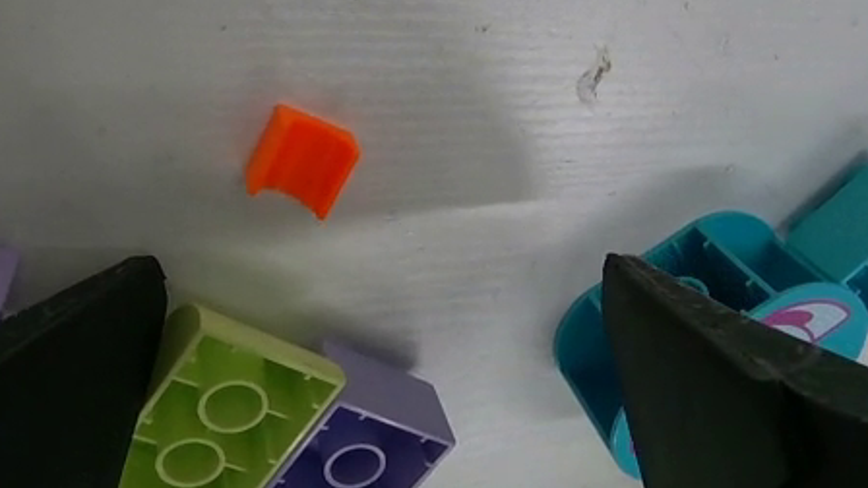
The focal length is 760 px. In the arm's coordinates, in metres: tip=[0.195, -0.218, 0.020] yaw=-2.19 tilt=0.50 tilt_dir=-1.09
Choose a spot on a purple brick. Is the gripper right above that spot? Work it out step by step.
Purple brick: pixel (386, 430)
Spot straight below the gripper: (365, 243)
Offset right in the picture ~ 0.001 m
Offset up in the picture ~ -0.037 m
Picture right, in the arm's axes = (cos(yaw), sin(yaw)) = (cos(-2.19), sin(-2.19)) = (-0.580, -0.814)
Picture up, in the arm's axes = (-sin(yaw), cos(yaw)) = (0.814, -0.580)
Move = offset right * picture right + offset up * picture up = 0.001 * (-0.580, -0.814) + (-0.037) * (0.814, -0.580) = (-0.031, 0.021) m
Target = tip + move = (0.195, -0.218) + (-0.031, 0.021) = (0.164, -0.197) m
Length of the move = sqrt((-0.031)**2 + 0.021**2) = 0.037 m
Lined up (within 0.02 m)? 0.037 >= 0.02, so no
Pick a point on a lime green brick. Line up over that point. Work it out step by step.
Lime green brick: pixel (239, 396)
Spot straight below the gripper: (365, 243)
Offset right in the picture ~ -0.029 m
Offset up in the picture ~ -0.019 m
Picture right, in the arm's axes = (cos(yaw), sin(yaw)) = (cos(-2.19), sin(-2.19)) = (-0.580, -0.814)
Picture up, in the arm's axes = (-sin(yaw), cos(yaw)) = (0.814, -0.580)
Move = offset right * picture right + offset up * picture up = -0.029 * (-0.580, -0.814) + (-0.019) * (0.814, -0.580) = (0.001, 0.035) m
Target = tip + move = (0.195, -0.218) + (0.001, 0.035) = (0.196, -0.183) m
Length of the move = sqrt(0.001**2 + 0.035**2) = 0.035 m
Lined up already (within 0.02 m)? 0.035 >= 0.02, so no
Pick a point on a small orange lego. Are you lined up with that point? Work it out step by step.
Small orange lego: pixel (305, 159)
Spot straight below the gripper: (365, 243)
Offset right in the picture ~ -0.012 m
Offset up in the picture ~ 0.023 m
Picture right, in the arm's axes = (cos(yaw), sin(yaw)) = (cos(-2.19), sin(-2.19)) = (-0.580, -0.814)
Picture up, in the arm's axes = (-sin(yaw), cos(yaw)) = (0.814, -0.580)
Move = offset right * picture right + offset up * picture up = -0.012 * (-0.580, -0.814) + 0.023 * (0.814, -0.580) = (0.026, -0.004) m
Target = tip + move = (0.195, -0.218) + (0.026, -0.004) = (0.221, -0.222) m
Length of the move = sqrt(0.026**2 + (-0.004)**2) = 0.026 m
Lined up (within 0.02 m)? 0.026 >= 0.02, so no
